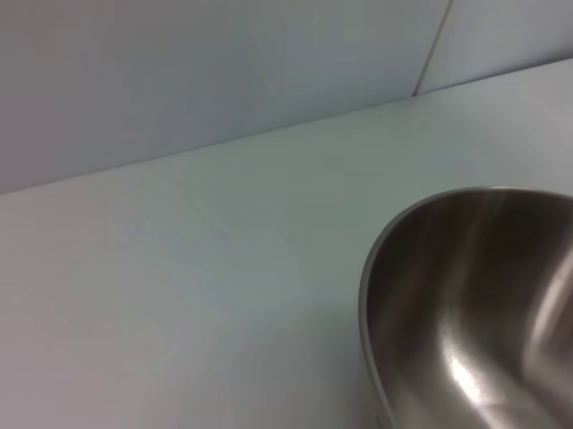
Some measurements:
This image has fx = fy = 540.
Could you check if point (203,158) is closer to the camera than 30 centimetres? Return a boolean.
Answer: False
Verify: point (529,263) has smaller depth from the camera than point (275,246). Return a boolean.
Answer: True
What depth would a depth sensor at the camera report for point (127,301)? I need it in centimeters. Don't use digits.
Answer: Thirty centimetres.
